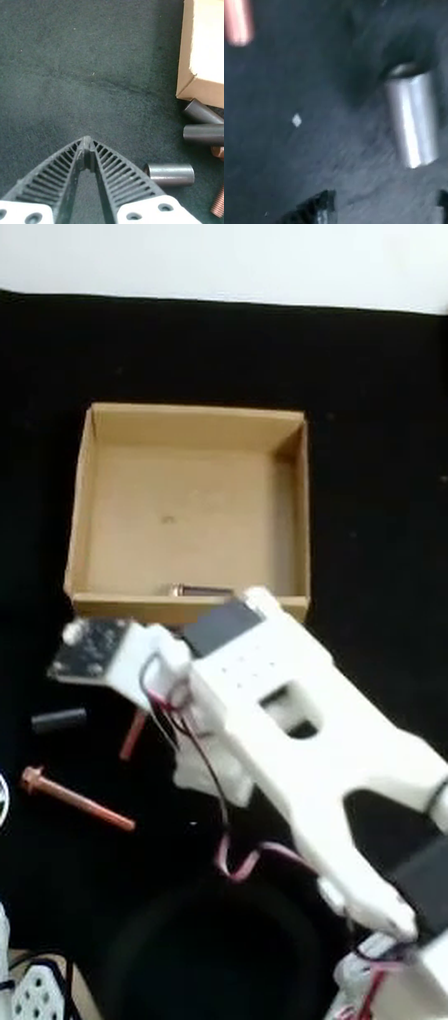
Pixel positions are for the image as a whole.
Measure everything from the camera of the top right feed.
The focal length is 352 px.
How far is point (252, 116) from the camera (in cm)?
14.6
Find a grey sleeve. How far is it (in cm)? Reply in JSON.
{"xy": [411, 116], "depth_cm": 12.4}
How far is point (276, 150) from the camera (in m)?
0.15
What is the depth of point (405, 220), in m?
0.17
